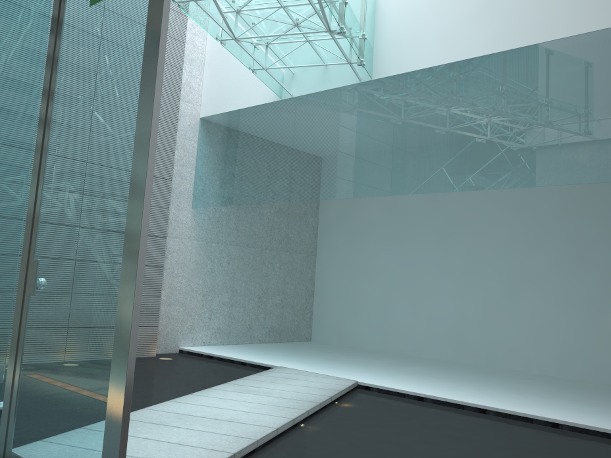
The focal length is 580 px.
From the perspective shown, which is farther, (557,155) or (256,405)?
(557,155)

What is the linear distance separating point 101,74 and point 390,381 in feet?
12.3

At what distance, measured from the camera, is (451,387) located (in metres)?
4.94

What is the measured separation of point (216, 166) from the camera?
21.4ft

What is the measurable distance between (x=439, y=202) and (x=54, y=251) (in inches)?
221

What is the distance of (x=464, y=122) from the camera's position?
4.59 meters

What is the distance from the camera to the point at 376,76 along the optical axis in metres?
5.20

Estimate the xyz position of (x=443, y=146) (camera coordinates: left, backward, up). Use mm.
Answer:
(-1112, -4691, 667)

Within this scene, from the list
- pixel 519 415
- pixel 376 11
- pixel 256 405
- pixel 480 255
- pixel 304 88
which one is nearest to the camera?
pixel 256 405

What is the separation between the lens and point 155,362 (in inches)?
225

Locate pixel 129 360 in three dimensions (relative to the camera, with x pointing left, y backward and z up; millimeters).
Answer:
(563, -1877, -421)

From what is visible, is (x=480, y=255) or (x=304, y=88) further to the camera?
(x=480, y=255)

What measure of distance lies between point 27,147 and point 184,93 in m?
4.24

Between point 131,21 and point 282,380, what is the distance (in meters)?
3.31

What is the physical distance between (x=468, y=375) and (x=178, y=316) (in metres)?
3.14

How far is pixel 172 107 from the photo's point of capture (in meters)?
6.29

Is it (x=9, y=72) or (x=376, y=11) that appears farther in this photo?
(x=376, y=11)

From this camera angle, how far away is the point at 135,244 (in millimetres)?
1925

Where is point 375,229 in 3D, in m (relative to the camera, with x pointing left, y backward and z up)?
(-0.93, -7.79, -0.01)

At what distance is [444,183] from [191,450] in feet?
9.52

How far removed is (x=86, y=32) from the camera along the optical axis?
7.70ft

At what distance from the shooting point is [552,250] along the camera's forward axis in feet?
20.6

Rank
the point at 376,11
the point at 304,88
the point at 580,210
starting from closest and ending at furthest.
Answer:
the point at 376,11
the point at 304,88
the point at 580,210
